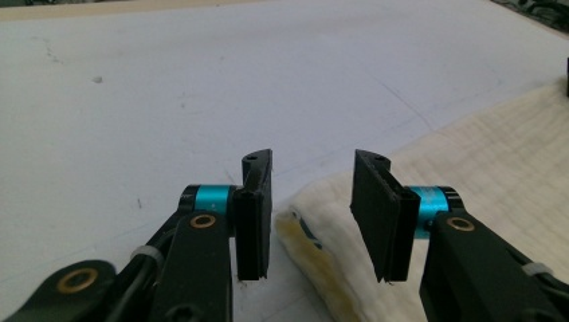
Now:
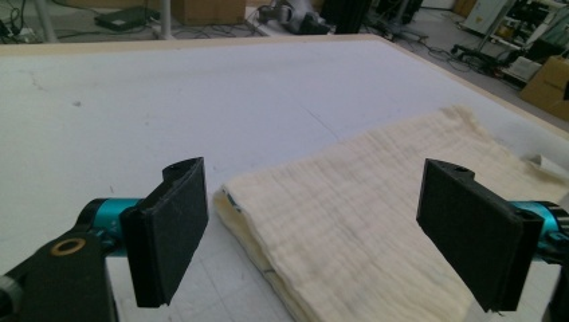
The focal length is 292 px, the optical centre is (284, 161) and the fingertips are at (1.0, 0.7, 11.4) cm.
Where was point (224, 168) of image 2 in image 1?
[286, 169]
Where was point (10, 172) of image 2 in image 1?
[13, 177]
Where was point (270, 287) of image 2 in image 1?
out of view
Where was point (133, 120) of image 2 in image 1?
[166, 100]
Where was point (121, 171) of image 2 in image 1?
[152, 175]
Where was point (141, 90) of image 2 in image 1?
[175, 60]
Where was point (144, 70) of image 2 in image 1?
[177, 33]
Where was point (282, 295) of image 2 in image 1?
out of view
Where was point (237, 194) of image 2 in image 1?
[313, 219]
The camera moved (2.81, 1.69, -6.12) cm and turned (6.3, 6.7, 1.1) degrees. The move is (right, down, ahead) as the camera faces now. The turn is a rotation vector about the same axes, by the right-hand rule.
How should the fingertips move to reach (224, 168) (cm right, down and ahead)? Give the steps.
In image 1: (286, 169)
Lens distortion: small
Without the rotation = (286, 169) rotated by (-6.3, -6.7, -1.1) degrees = (252, 202)
Parallax in y = 202 - 168 = 34 px
Pixels from centre = 202 - 161 = 41 px
Depth = (focal length · move down - pixels from centre · move ahead) / parallax = (292 · 1.69 - 41 · (-6.12)) / 34 = (493.48 - (-250.92)) / 34 = 744.4 / 34 = 21.9 cm
Right of the camera = (x - centre x) · depth / focal length = (224 - 284) · 21.9 / 292 = -4.5 cm
Down from the camera = (y - centre y) · depth / focal length = (168 - 161) · 21.9 / 292 = 0.5 cm
From the fingertips = (right, down, depth) - fingertips = (-4.5, 0.5, 21.9) - (1.0, 0.7, 11.4) = (-5.5, -0.2, 10.5) cm
If I closed now, would that point be between the fingertips? no
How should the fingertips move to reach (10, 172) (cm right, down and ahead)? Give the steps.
In image 1: (13, 177)
Lens distortion: small
Without the rotation = (13, 177) rotated by (-6.3, -6.7, -1.1) degrees = (-63, 220)
Parallax in x = -63 - 10 = -73 px
Pixels from centre = -63 - 284 = -347 px
Depth = (focal length · move right - pixels from centre · move ahead) / parallax = (292 · 2.81 - (-347) · (-6.12)) / (-73) = (820.52 - 2123.64) / (-73) = -1303.12 / (-73) = 17.9 cm
Right of the camera ≈ -17.0 cm
Down from the camera ≈ 0.7 cm
From the fingertips = (right, down, depth) - fingertips = (-17.0, 0.7, 17.9) - (1.0, 0.7, 11.4) = (-18.0, 0.0, 6.5) cm
If I closed now, would that point be between the fingertips? no
